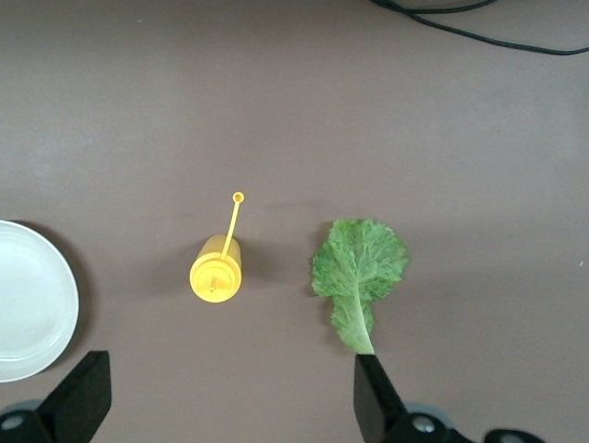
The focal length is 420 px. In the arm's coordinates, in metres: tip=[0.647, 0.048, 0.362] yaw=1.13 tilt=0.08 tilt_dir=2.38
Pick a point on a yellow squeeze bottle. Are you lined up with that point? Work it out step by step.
Yellow squeeze bottle: pixel (216, 269)
Where the gripper would land: (245, 247)
Offset right in the image ≈ -0.025 m
Offset up in the image ≈ -0.001 m
Image right, in the arm's axes = (cos(yaw), sin(yaw)) = (cos(1.13), sin(1.13)) = (0.427, 0.904)
Image up, in the arm's axes = (-sin(yaw), cos(yaw)) = (-0.904, 0.427)
Move = offset right × image right + offset up × image up = -0.025 × (0.427, 0.904) + (-0.001) × (-0.904, 0.427) = (-0.010, -0.023) m
Target = tip + move = (0.647, 0.048) + (-0.010, -0.023) = (0.637, 0.025) m
Distance to move = √((-0.010)² + (-0.023)²) = 0.025 m
Lined up (within 0.02 m)? 0.025 ≥ 0.02, so no
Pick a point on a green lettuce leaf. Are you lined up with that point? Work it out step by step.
Green lettuce leaf: pixel (360, 263)
Where the gripper would land: (245, 247)
Offset right in the image ≈ 0.141 m
Offset up in the image ≈ -0.020 m
Image right, in the arm's axes = (cos(yaw), sin(yaw)) = (cos(1.13), sin(1.13)) = (0.427, 0.904)
Image up, in the arm's axes = (-sin(yaw), cos(yaw)) = (-0.904, 0.427)
Move = offset right × image right + offset up × image up = 0.141 × (0.427, 0.904) + (-0.020) × (-0.904, 0.427) = (0.078, 0.119) m
Target = tip + move = (0.647, 0.048) + (0.078, 0.119) = (0.725, 0.167) m
Distance to move = √(0.078² + 0.119²) = 0.142 m
Lined up (within 0.02 m)? 0.142 ≥ 0.02, so no
